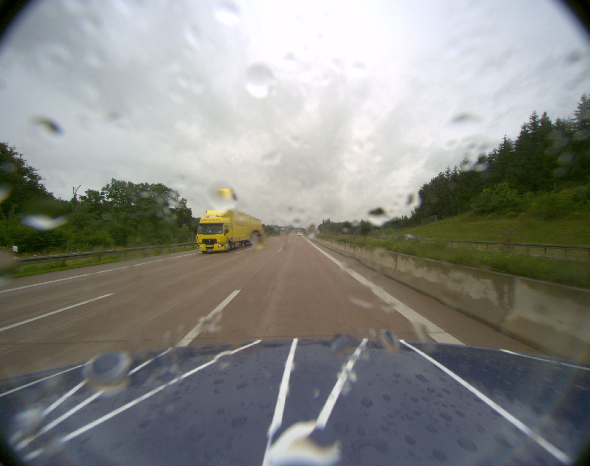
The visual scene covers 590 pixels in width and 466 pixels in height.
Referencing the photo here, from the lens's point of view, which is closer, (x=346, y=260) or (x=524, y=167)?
(x=346, y=260)

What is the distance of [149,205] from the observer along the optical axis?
1721 inches

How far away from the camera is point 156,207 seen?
147ft

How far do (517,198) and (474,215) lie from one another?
19.6 ft

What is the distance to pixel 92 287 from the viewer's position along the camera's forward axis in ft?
23.6

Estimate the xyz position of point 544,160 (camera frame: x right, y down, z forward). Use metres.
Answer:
(42.27, -12.68, 35.28)

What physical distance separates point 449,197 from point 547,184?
18.6 m

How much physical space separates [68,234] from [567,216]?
195ft

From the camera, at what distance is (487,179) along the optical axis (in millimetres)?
44632

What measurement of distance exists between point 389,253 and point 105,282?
10841 millimetres

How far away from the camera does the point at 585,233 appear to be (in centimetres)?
2065

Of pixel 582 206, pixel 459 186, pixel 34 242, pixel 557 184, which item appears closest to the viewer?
pixel 34 242

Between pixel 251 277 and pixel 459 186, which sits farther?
pixel 459 186

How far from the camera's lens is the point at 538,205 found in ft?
93.8

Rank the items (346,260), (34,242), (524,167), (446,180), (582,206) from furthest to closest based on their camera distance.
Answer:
(446,180) → (524,167) → (582,206) → (34,242) → (346,260)

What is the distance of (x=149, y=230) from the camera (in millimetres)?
39807

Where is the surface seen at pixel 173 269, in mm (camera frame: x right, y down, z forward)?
(-6242, 1729, 10504)

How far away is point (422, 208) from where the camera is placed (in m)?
58.9

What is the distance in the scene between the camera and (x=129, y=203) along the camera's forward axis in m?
45.0

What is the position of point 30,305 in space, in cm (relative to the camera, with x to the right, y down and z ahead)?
(-691, 183, 539)

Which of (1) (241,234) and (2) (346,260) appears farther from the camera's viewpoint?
(1) (241,234)

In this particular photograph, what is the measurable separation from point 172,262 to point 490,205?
48.8 m

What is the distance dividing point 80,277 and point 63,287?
202 centimetres
